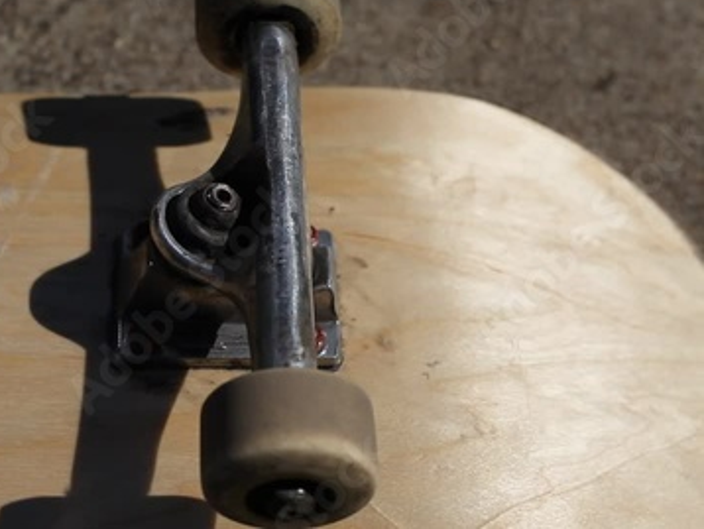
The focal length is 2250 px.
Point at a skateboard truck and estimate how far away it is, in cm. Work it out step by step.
Position in the image: (238, 242)
Opposite edges: (207, 364), (290, 26)
Size in the image = √((290 - 207)² + (364 - 26)²) = 348 px
Real size ≈ 13.0 cm
Distance = focal length × real size / size in the image = 2250 × 13.0 / 348 = 84.1 cm
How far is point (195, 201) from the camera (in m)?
0.838
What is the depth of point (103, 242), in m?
0.891
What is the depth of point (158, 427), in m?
0.842
